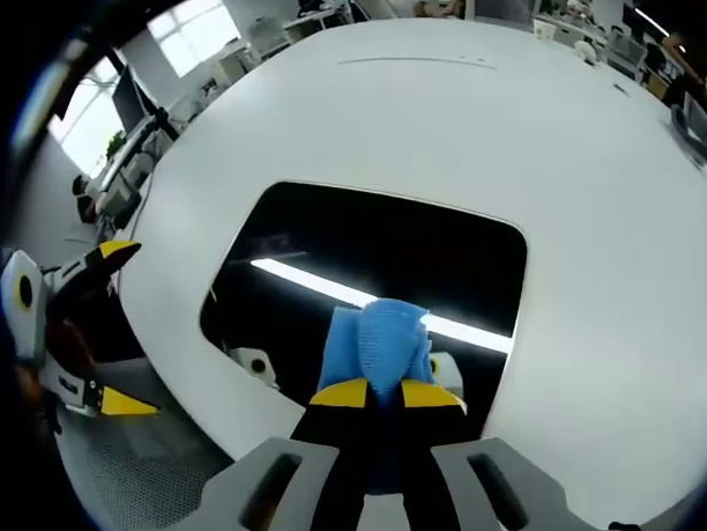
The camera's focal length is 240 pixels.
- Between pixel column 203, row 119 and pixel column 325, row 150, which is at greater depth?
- pixel column 203, row 119
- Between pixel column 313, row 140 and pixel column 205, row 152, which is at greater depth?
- pixel column 205, row 152
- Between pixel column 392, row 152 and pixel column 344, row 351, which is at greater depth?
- pixel column 392, row 152
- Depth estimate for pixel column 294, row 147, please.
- ~25.6 centimeters
